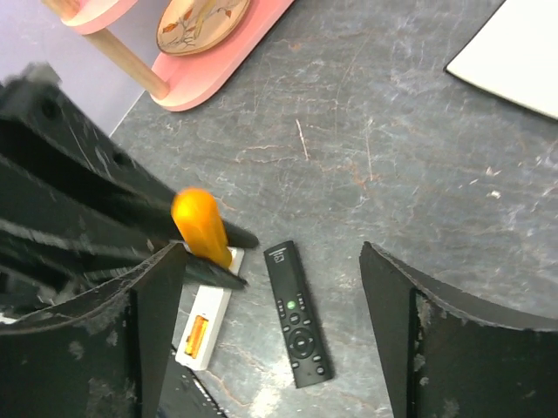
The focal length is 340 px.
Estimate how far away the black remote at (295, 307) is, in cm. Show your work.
Actual size ≈ 14.9 cm
Edge pixels: (280, 244), (315, 383)
Apparent size = sqrt((315 - 280)^2 + (383 - 244)^2) = 143 px
Depth = focal length * actual size / apparent size = 340 * 14.9 / 143 = 35.4 cm
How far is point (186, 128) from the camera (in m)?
0.559
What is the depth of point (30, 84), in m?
0.130
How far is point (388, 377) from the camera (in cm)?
11.8
